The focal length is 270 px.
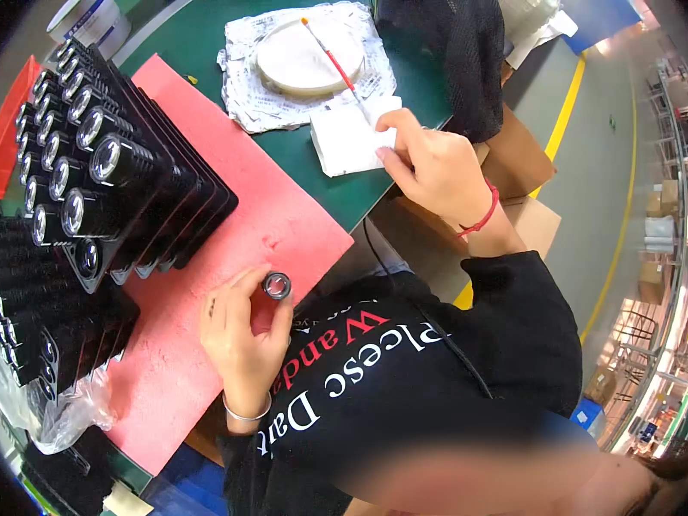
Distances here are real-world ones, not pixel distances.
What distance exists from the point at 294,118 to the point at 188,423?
39.0 cm

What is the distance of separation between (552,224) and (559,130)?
108.4cm

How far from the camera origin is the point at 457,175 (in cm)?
20.8

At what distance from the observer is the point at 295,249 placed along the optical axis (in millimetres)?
252

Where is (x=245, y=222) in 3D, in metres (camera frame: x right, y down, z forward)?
(-0.096, -0.034, 0.244)

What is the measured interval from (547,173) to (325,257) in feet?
3.03

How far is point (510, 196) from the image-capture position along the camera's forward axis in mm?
811

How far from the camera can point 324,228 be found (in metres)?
0.25

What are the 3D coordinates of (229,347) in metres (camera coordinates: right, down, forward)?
(-0.091, 0.070, 0.187)

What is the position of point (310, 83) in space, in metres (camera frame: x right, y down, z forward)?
(-0.037, -0.183, 0.233)

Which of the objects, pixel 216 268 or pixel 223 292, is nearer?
pixel 223 292

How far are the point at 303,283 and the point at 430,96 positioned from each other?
10.14 inches

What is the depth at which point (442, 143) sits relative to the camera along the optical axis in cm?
20.2

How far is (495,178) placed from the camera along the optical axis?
790 millimetres

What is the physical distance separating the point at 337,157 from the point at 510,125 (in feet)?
2.52

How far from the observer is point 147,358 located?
233mm

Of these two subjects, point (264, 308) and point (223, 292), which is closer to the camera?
point (223, 292)

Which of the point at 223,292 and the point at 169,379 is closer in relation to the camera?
the point at 223,292

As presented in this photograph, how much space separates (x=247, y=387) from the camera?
21.4cm

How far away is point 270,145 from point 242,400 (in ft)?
0.86

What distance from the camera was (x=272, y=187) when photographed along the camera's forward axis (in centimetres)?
24.3
